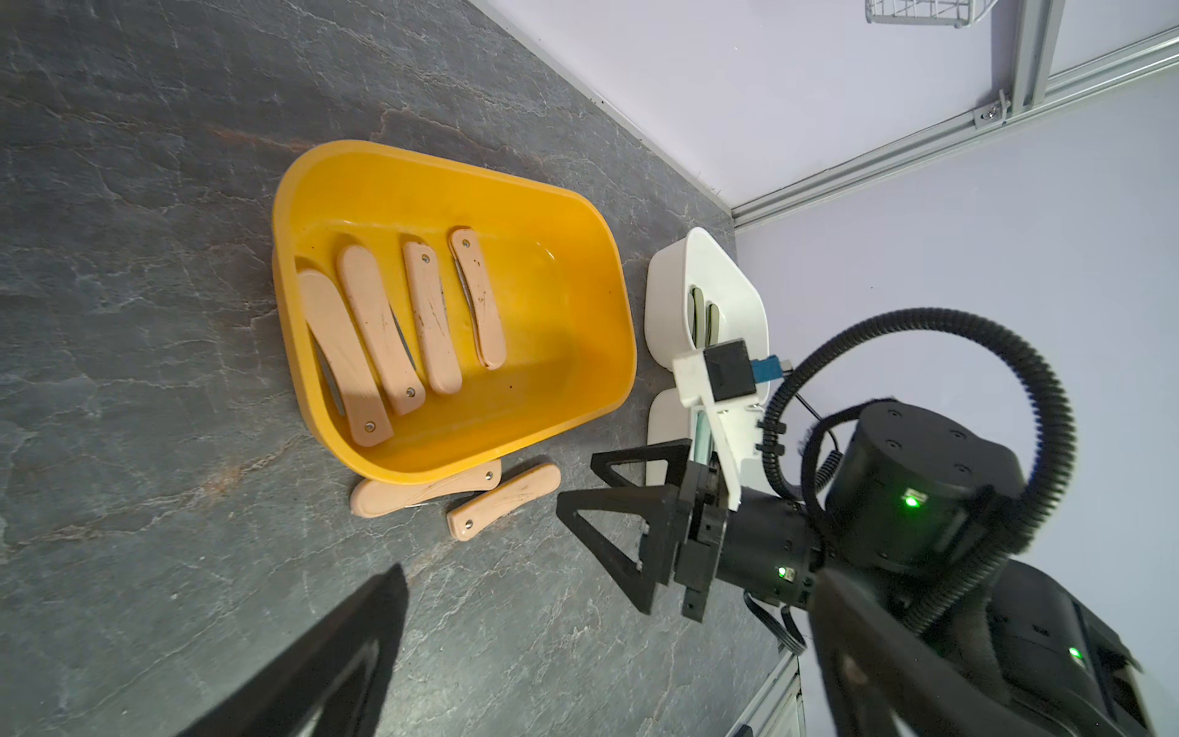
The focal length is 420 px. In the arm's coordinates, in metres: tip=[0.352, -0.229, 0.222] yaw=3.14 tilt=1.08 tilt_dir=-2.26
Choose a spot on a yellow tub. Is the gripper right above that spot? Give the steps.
Yellow tub: pixel (366, 193)
Where the gripper would land: (306, 537)
Error right in the picture ≈ -0.010 m (measured in the arm's xy plane; from this camera angle, the point appears right of the landing spot)
Error up in the picture ≈ 0.177 m
Picture right, in the arm's axes = (cos(yaw), sin(yaw)) = (cos(3.14), sin(3.14)) = (-1.000, 0.002)
Picture up, in the arm's axes = (-sin(yaw), cos(yaw)) = (-0.002, -1.000)
Move = error right × picture right + error up × picture up = -0.010 × (-1.000, 0.002) + 0.177 × (-0.002, -1.000) = (0.010, -0.177) m
Goal = tip + move = (0.352, -0.229) + (0.010, -0.177) = (0.362, -0.406) m
Length of the move = √(0.010² + (-0.177)²) = 0.177 m
Lined up (within 0.02 m)? 0.177 ≥ 0.02, so no
